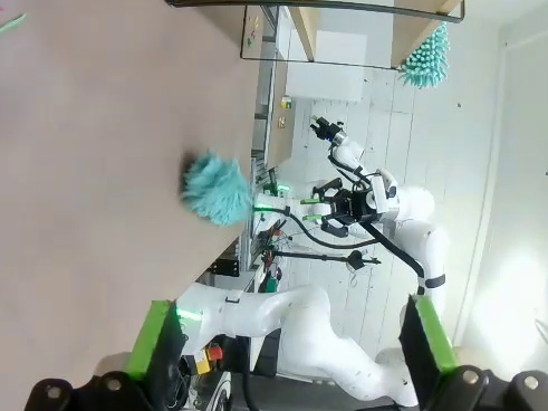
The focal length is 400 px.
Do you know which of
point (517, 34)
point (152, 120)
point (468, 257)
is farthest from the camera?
point (468, 257)

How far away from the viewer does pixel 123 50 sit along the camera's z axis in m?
0.373

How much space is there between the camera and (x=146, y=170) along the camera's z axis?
1.552 feet

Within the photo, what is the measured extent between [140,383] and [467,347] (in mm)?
3504

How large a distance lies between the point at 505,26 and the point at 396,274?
2.081 meters

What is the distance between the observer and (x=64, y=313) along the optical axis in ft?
1.052

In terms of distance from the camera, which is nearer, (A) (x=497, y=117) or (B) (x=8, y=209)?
(B) (x=8, y=209)

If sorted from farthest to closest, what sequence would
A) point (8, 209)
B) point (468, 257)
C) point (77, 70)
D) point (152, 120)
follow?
1. point (468, 257)
2. point (152, 120)
3. point (77, 70)
4. point (8, 209)

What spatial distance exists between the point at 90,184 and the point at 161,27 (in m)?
0.220

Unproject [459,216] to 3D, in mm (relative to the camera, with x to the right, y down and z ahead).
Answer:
(1391, 83, 2831)

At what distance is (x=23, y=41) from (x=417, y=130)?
111.12 inches

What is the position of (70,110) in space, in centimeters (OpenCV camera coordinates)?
(-17.1, -7.9, 30.6)

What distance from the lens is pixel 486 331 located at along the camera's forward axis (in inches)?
107.21

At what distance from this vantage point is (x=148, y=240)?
498mm

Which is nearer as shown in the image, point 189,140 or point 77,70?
point 77,70

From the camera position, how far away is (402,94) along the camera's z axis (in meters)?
2.708

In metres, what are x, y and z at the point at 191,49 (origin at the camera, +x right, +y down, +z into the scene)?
(-0.122, -0.227, 0.555)

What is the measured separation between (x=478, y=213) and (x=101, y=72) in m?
3.006

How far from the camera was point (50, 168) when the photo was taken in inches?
11.41

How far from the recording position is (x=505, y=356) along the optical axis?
94.01 inches

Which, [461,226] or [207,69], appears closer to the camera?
[207,69]

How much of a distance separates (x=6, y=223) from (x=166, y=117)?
301 mm

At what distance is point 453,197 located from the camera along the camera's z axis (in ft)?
9.217
